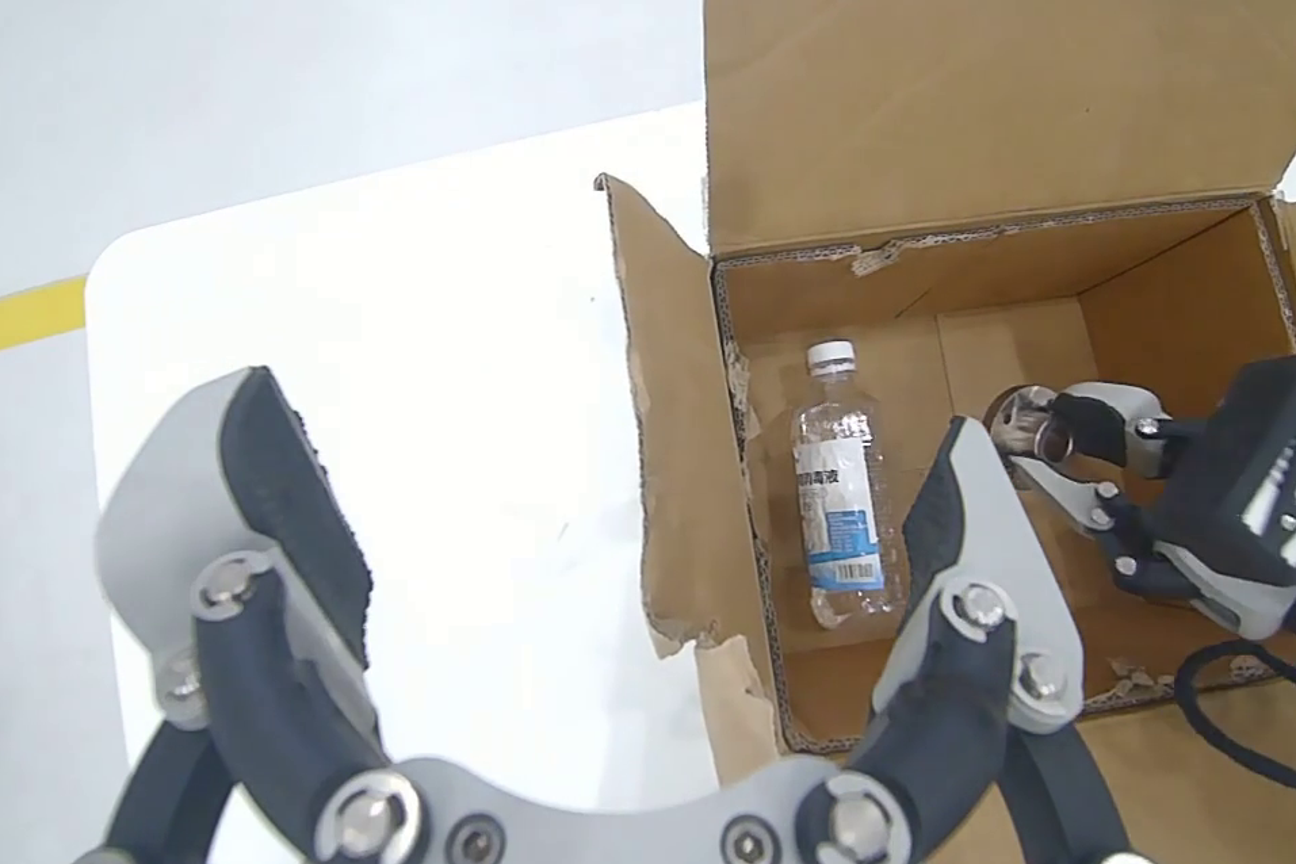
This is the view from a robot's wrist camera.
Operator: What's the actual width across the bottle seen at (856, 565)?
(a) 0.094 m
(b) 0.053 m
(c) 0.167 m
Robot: (b) 0.053 m
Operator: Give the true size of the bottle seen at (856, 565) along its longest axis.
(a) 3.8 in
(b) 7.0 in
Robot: (b) 7.0 in
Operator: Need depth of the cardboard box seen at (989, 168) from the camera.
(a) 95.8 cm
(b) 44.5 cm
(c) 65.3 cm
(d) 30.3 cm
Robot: (d) 30.3 cm
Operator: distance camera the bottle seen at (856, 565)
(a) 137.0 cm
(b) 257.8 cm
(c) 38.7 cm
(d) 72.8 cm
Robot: (c) 38.7 cm
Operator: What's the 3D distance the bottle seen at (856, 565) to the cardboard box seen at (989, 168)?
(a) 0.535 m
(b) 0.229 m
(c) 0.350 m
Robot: (b) 0.229 m
